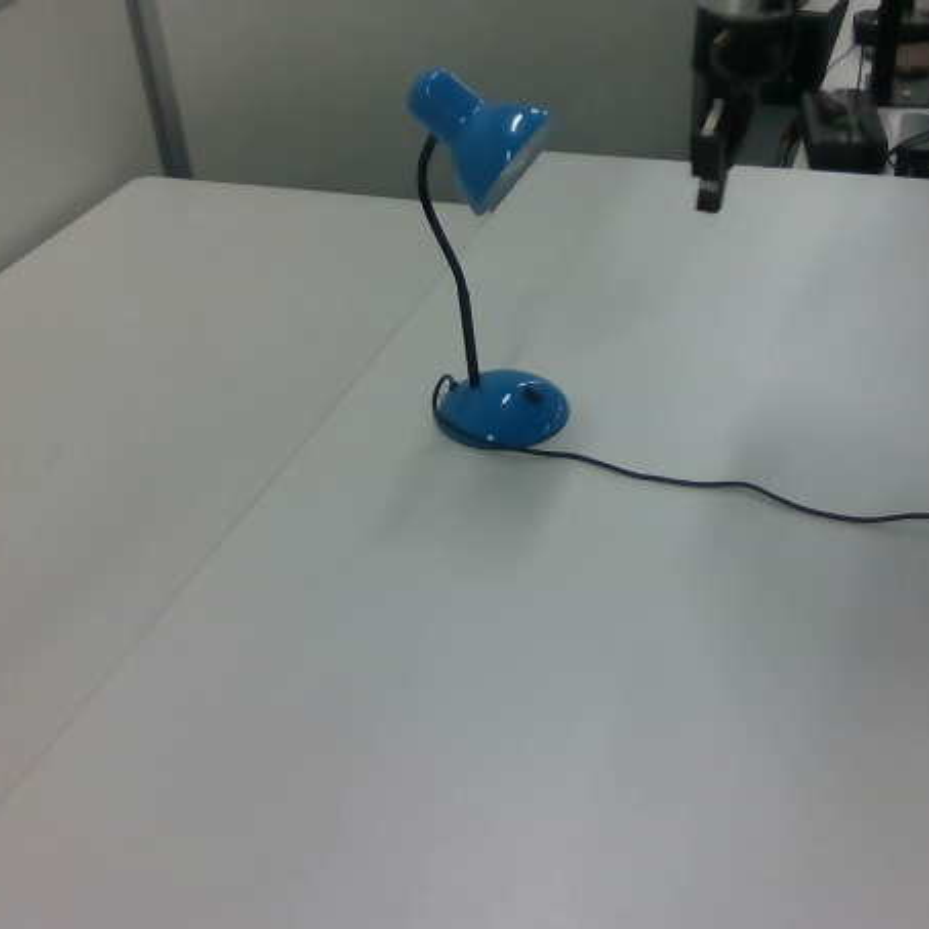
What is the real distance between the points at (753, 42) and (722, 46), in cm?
2.5
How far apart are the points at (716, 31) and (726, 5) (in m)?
0.03
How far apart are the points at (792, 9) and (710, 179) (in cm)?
15.9
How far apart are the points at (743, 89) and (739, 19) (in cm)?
7.5
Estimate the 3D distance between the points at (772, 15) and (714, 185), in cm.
15.9
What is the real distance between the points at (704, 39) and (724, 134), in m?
0.08
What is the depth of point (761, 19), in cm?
103.1
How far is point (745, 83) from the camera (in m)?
1.05
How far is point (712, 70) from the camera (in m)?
1.05
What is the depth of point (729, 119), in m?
1.08
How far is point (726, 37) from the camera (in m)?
1.04
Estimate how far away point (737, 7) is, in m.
1.01
